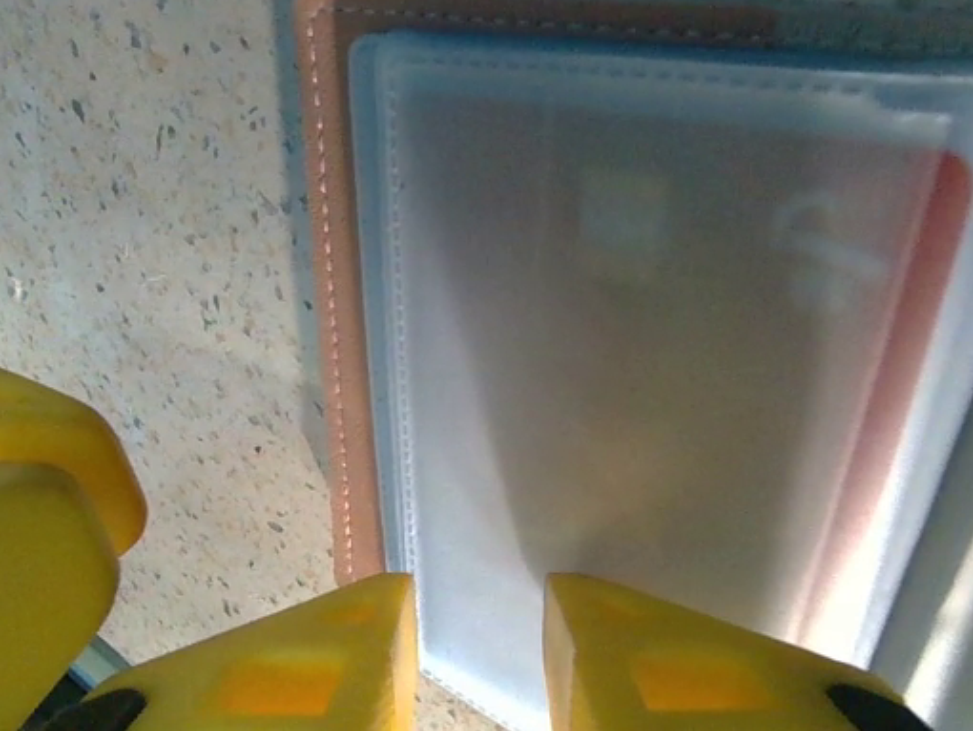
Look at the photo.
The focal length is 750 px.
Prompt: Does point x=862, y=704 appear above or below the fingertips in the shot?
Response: below

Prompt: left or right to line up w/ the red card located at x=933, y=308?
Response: right

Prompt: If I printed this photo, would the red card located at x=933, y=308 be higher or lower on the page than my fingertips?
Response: higher

